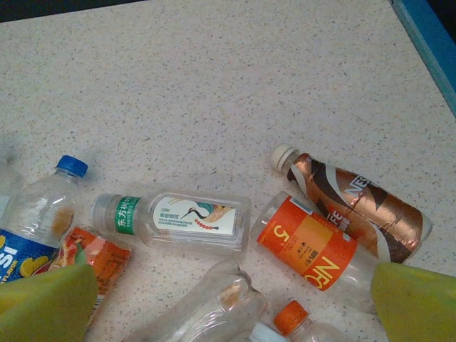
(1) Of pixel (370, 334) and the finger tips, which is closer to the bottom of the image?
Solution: Pixel (370, 334)
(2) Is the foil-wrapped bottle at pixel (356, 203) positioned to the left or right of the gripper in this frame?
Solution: Right
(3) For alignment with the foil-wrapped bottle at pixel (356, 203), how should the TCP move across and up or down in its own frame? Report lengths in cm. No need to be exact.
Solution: Right 12 centimetres and down 7 centimetres
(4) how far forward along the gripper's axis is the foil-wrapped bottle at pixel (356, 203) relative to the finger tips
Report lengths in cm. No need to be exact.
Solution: Around 15 centimetres
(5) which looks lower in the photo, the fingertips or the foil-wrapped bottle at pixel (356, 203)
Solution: The fingertips
